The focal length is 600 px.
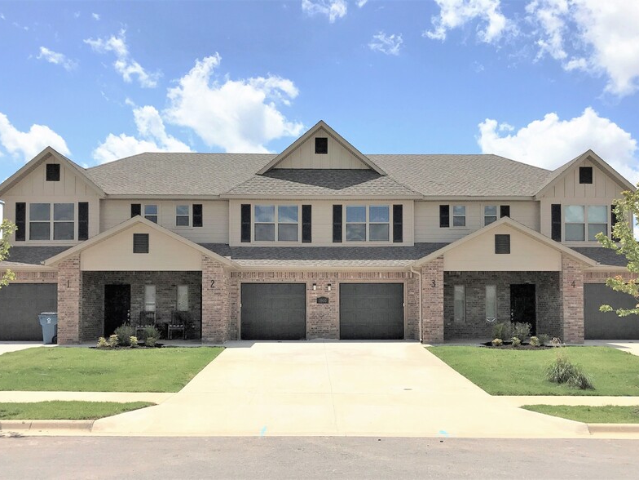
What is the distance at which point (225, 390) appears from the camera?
1330cm

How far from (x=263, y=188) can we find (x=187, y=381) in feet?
36.8

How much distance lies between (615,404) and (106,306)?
62.0ft

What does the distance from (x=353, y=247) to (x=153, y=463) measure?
54.0 ft

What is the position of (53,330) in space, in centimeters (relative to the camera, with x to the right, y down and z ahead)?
(-978, 331, 2203)

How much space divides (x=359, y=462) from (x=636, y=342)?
18.5m

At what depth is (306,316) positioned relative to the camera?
23211 millimetres

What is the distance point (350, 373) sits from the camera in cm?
1554

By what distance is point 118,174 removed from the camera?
1024 inches

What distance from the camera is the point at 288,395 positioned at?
12.9m

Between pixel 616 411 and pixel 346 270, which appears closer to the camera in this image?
pixel 616 411

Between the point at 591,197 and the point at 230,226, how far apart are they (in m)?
14.7

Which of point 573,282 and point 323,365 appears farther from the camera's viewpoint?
point 573,282

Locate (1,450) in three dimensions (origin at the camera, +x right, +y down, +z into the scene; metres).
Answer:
(-4.73, 3.12, 8.92)

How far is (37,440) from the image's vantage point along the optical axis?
951 centimetres

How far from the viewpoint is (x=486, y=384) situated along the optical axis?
13874mm

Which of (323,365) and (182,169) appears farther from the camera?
(182,169)

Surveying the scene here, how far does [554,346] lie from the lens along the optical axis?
20.3 metres

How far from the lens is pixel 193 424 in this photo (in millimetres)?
10481

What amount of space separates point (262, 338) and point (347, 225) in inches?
222

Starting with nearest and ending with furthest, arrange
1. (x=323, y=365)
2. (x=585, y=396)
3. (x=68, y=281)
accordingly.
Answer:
(x=585, y=396)
(x=323, y=365)
(x=68, y=281)

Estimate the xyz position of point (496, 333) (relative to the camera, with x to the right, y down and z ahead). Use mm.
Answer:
(6390, 3363, 21407)

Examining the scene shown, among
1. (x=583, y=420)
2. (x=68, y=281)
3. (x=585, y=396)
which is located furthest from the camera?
(x=68, y=281)
